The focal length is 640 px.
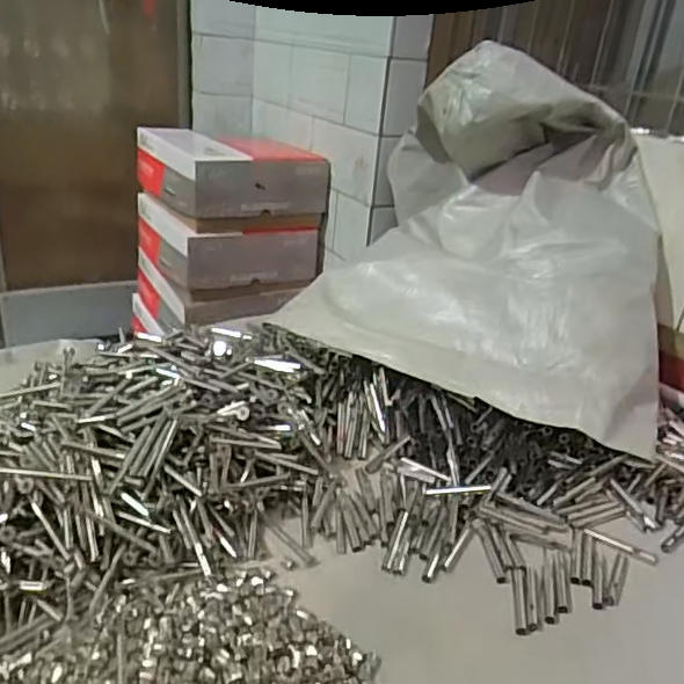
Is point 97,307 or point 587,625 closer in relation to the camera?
point 587,625

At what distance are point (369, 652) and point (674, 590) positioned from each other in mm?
277

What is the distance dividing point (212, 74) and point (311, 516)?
4.206 ft

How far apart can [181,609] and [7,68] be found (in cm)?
135.8

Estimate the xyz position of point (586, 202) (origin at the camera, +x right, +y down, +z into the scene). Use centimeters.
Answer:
(30.6, -17.5, 80.8)

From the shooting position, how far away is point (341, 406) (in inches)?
29.72

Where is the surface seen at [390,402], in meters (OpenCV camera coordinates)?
(0.058, 0.073, 0.776)

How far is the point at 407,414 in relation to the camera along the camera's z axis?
760 mm

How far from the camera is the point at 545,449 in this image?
719 millimetres

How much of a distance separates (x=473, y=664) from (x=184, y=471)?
0.954 feet

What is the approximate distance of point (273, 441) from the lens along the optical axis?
0.65 m

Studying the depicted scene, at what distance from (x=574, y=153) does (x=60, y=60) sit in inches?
47.13

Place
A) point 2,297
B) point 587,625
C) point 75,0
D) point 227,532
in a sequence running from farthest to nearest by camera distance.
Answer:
point 2,297 > point 75,0 > point 227,532 > point 587,625

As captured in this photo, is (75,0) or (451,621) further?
(75,0)

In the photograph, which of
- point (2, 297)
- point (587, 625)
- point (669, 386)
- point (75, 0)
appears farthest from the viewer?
point (2, 297)

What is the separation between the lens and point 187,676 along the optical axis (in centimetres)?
45.3

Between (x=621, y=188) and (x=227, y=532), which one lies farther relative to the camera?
(x=621, y=188)

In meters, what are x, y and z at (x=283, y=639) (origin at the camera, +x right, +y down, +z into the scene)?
(-0.045, 0.226, 0.489)

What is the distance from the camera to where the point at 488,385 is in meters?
0.73

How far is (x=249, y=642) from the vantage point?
0.48 m

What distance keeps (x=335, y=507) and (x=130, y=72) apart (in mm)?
1301

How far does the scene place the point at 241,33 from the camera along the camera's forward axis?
1514 millimetres

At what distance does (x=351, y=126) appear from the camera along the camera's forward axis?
4.035 ft
